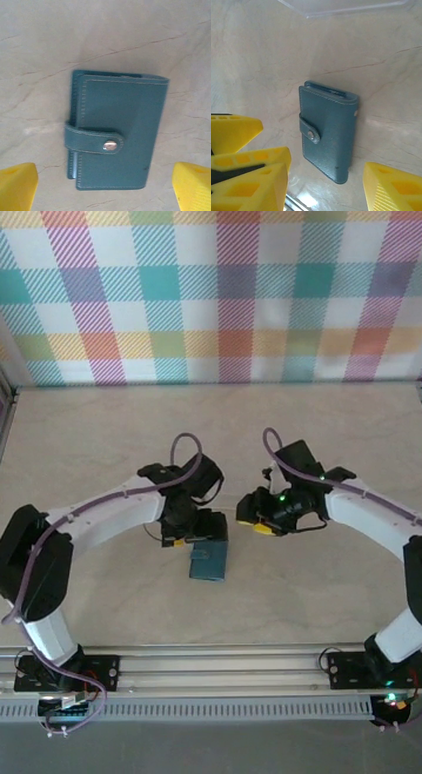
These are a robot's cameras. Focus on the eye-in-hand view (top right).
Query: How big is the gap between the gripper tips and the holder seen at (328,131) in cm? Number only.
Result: 9.0
